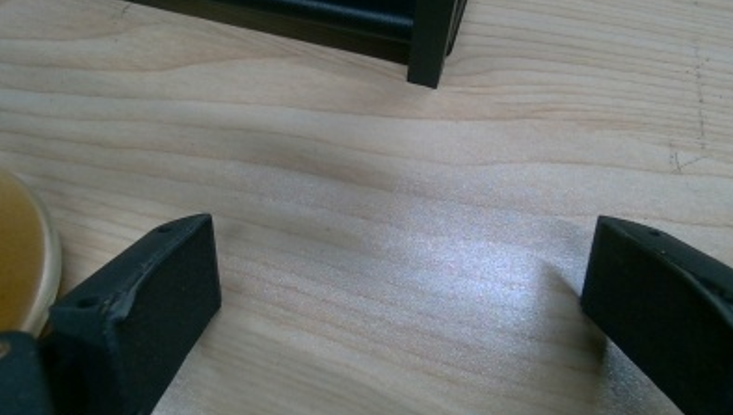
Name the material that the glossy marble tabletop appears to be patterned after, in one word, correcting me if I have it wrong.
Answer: Wood
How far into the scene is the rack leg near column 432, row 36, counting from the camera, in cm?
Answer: About 14.6 cm.
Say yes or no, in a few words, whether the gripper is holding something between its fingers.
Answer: No, it's empty.
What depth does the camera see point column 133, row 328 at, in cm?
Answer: About 6.6 cm.
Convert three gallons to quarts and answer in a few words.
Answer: 12 quarts
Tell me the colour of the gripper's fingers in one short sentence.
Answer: The gripper's fingers are black.
